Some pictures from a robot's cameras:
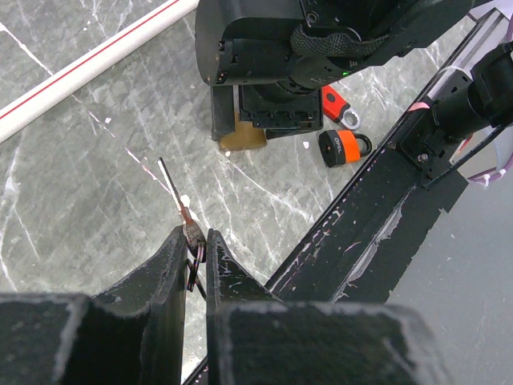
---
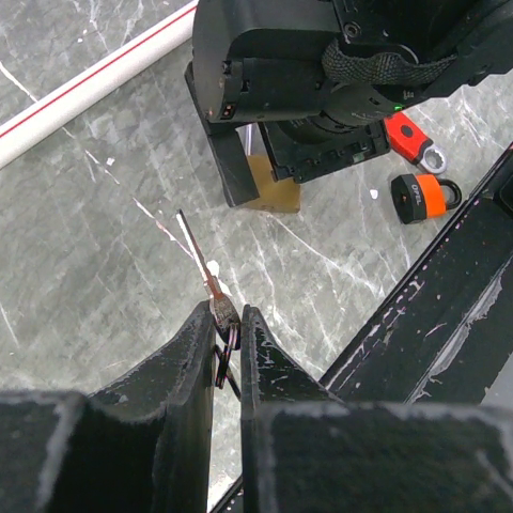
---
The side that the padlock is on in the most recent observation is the right.
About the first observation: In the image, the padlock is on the right.
